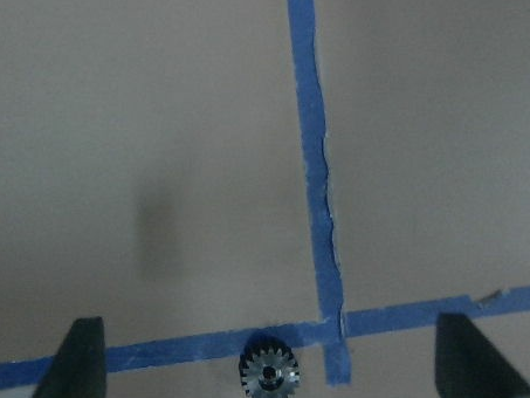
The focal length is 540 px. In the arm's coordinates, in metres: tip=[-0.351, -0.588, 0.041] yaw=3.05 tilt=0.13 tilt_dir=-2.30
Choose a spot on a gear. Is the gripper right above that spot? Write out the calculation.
Gear: pixel (269, 369)
Where the gripper would land: (249, 282)
Offset right in the picture: about 0.007 m
Offset up in the picture: about -0.031 m
Picture right, in the arm's axes = (cos(yaw), sin(yaw)) = (cos(3.05), sin(3.05)) = (-0.996, 0.091)
Picture up, in the arm's axes = (-sin(yaw), cos(yaw)) = (-0.091, -0.996)
Move = offset right * picture right + offset up * picture up = 0.007 * (-0.996, 0.091) + (-0.031) * (-0.091, -0.996) = (-0.004, 0.032) m
Goal = tip + move = (-0.351, -0.588) + (-0.004, 0.032) = (-0.355, -0.556) m
Distance to move = sqrt((-0.004)^2 + 0.032^2) = 0.032 m
Lined up (within 0.02 m)? 0.032 >= 0.02, so no
